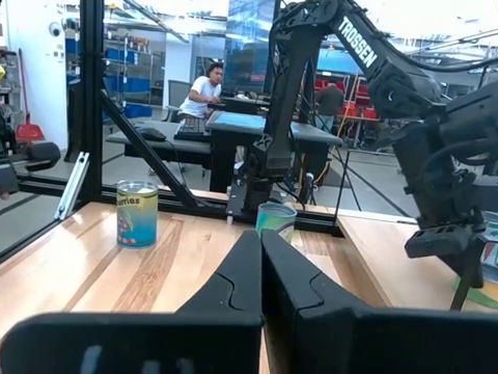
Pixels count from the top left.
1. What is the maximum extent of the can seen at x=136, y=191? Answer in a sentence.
At full length, the can seen at x=136, y=191 measures close to 4.4 inches.
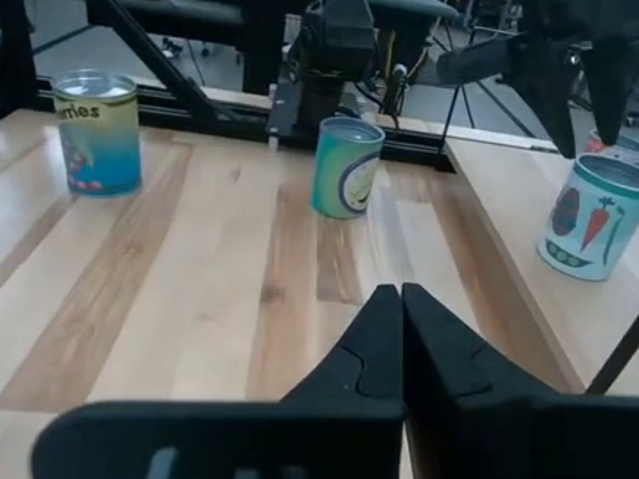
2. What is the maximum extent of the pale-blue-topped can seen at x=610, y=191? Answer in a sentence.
At full length, the pale-blue-topped can seen at x=610, y=191 measures close to 3.9 inches.
